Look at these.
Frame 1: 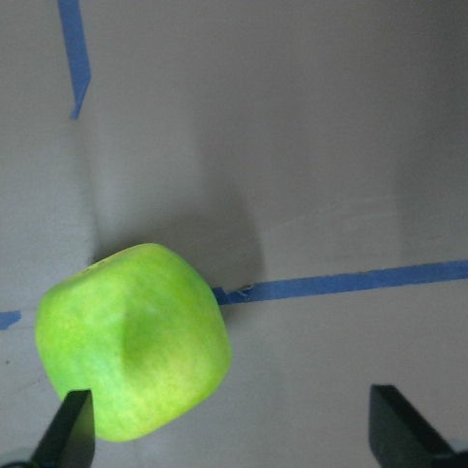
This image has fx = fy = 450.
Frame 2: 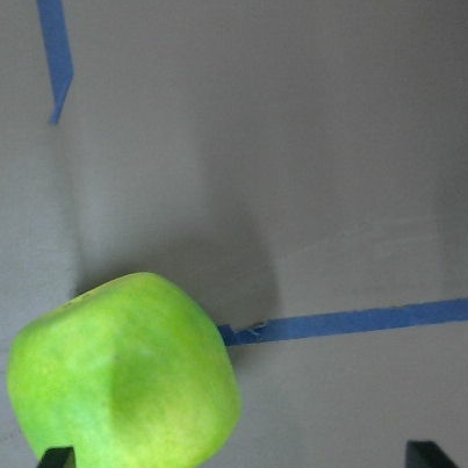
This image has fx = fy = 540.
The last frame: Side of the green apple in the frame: left.
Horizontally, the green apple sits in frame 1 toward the left.
